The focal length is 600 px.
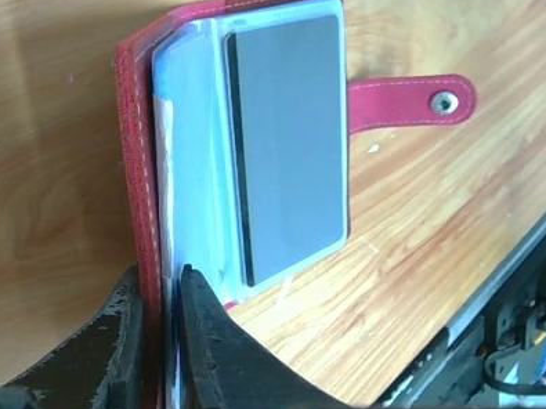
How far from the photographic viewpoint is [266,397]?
2.97 inches

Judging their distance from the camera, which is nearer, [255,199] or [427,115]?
[255,199]

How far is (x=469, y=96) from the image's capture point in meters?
0.24

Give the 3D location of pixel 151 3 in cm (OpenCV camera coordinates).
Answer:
(-3.5, -5.7, 16.6)

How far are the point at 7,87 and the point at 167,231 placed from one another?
5.5cm

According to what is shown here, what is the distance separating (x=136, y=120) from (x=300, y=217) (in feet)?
0.35

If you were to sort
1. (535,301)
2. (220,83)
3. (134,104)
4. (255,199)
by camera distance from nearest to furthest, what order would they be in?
1. (134,104)
2. (220,83)
3. (255,199)
4. (535,301)

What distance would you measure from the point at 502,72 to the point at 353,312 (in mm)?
181

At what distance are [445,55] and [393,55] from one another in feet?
0.17

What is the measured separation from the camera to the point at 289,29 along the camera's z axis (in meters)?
0.20

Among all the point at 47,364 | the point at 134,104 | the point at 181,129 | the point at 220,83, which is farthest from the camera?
the point at 220,83

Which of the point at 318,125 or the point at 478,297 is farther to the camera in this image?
the point at 478,297

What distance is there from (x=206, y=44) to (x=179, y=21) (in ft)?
0.04

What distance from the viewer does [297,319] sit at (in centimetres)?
25.5

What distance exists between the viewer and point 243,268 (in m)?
0.20

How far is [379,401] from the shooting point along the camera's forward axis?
1.101 feet

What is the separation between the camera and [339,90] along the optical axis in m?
0.22

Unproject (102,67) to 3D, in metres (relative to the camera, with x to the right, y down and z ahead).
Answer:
(-0.046, -0.037, 0.157)

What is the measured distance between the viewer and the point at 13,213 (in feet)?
0.47

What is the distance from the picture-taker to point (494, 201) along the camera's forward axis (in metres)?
0.41

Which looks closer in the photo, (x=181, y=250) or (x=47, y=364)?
(x=47, y=364)

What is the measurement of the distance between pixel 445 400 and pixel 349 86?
9.85 inches

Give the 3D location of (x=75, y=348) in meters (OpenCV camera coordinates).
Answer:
(-0.031, 0.023, 0.089)
